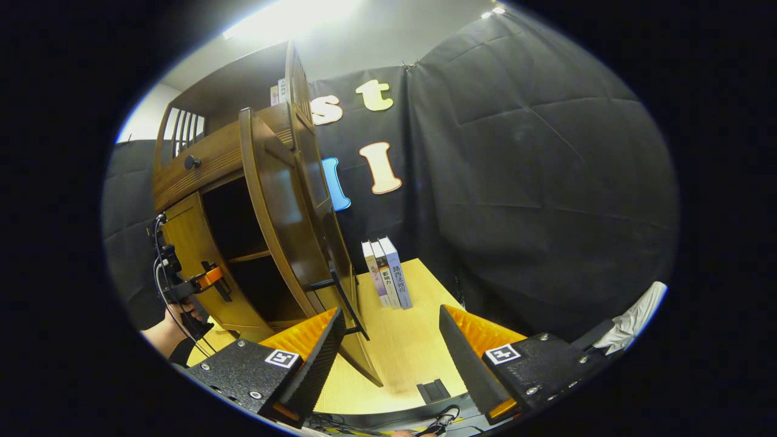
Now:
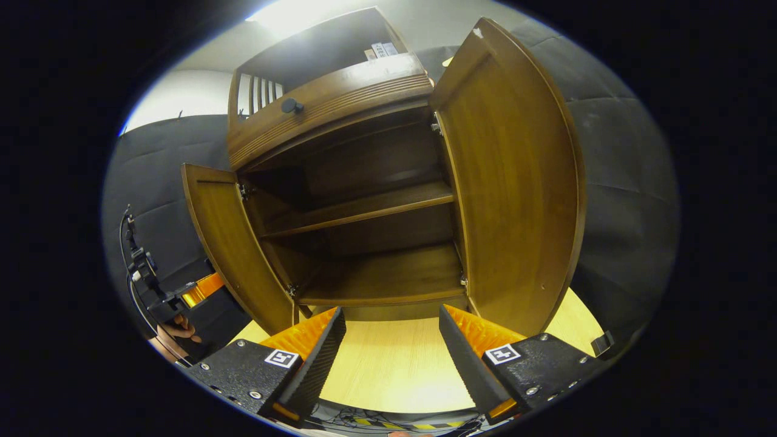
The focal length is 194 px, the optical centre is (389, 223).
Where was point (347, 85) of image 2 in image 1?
[233, 141]
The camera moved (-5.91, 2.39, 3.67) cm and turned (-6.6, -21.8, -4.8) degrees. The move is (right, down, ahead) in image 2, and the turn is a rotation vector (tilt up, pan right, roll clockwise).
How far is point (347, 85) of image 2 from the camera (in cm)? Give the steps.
Match in image 1: (233, 141)
Lens distortion: too large to triangulate
Depth by eye ≈ 14.8 cm
